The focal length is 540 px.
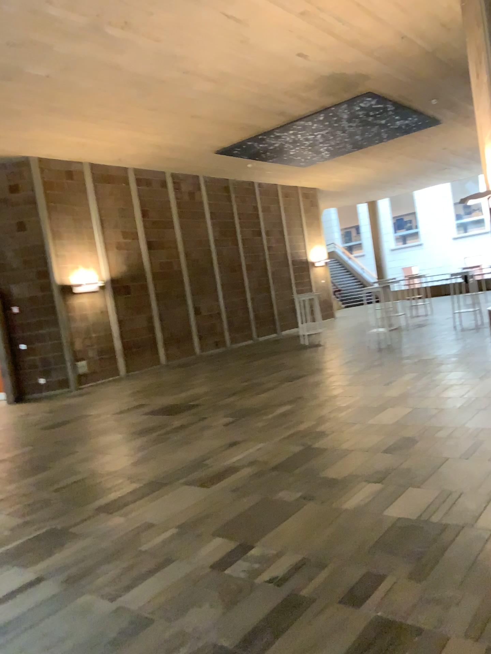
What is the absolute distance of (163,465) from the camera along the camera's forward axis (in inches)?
191

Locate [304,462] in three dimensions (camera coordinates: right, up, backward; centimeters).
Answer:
(47, -112, -441)

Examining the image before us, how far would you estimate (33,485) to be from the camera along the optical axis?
4840 mm

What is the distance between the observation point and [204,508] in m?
3.79

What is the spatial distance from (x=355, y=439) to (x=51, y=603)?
282 cm

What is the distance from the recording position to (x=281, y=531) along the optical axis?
3.25 m

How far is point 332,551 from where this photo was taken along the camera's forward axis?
2906mm

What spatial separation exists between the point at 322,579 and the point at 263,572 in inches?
13.0

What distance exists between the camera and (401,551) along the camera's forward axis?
2.80 meters

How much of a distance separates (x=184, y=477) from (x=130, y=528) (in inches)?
34.7

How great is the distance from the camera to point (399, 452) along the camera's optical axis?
430cm

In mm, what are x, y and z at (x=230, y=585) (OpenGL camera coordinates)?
(-82, -1312, -2736)

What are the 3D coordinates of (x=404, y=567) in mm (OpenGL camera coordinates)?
(770, -1185, -2654)

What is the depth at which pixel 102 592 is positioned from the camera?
9.33ft

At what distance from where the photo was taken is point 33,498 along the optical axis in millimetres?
4539
